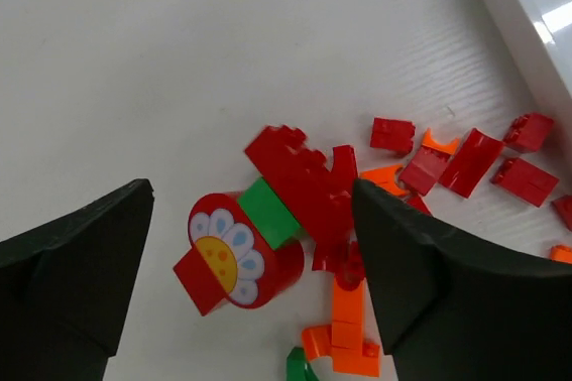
Measured across, the green lego at [262, 205] comes to 17 millimetres.
